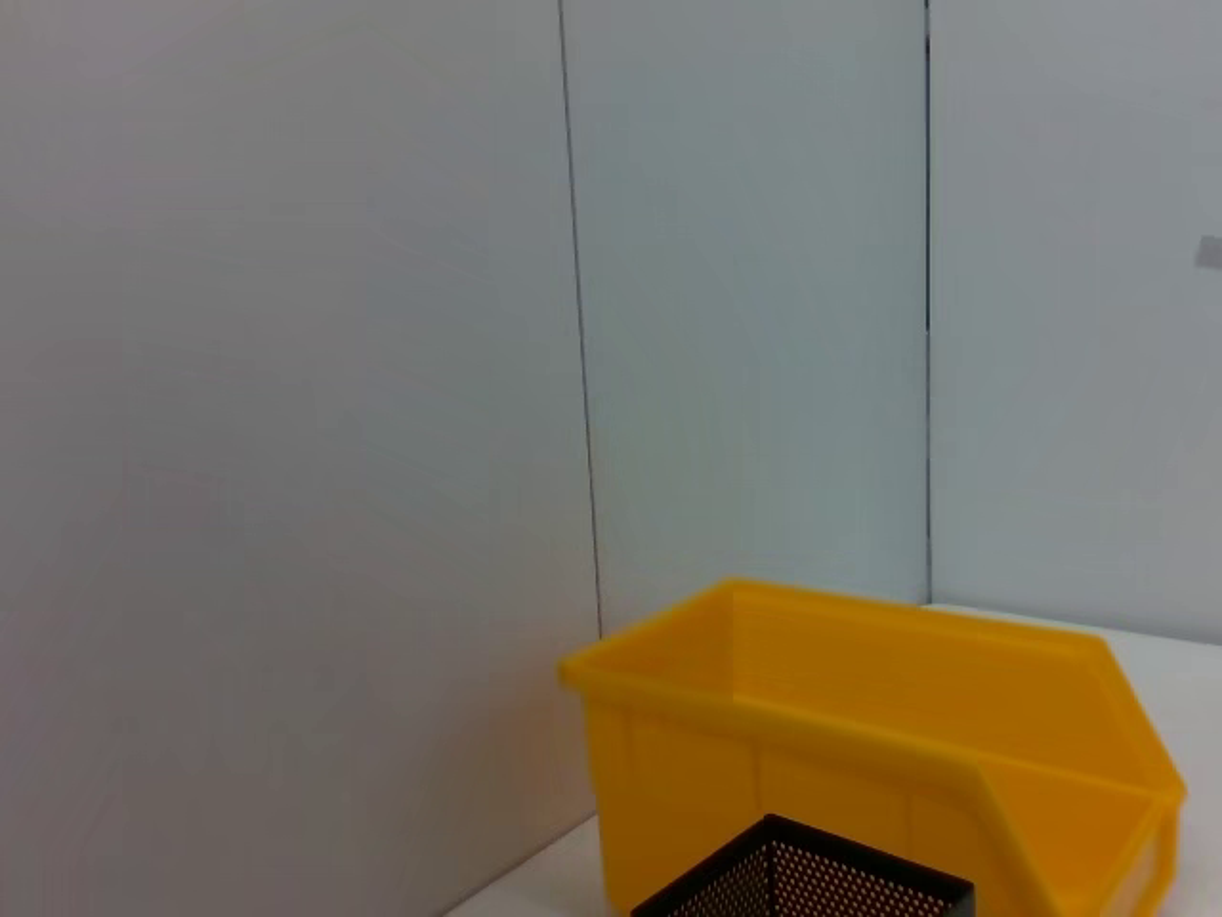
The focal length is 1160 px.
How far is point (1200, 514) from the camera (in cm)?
78.2
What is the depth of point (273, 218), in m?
0.43
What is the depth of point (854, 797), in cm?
41.7
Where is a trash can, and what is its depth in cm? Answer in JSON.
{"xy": [860, 747], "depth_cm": 40.9}
